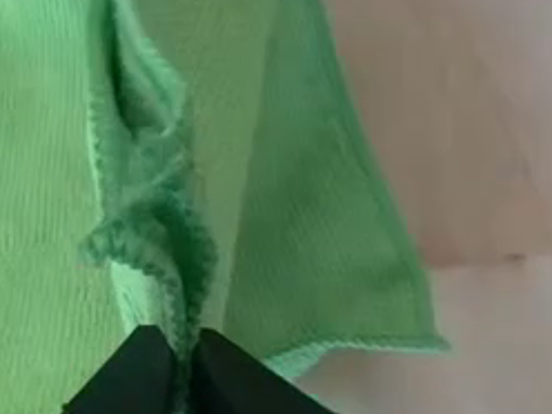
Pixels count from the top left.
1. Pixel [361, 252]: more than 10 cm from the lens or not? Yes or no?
yes
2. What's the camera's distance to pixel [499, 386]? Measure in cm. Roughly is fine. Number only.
21
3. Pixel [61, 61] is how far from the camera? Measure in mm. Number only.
194
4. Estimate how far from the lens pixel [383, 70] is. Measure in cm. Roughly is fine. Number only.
25
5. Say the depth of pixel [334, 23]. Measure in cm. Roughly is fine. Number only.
25
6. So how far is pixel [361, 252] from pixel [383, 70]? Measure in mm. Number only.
70
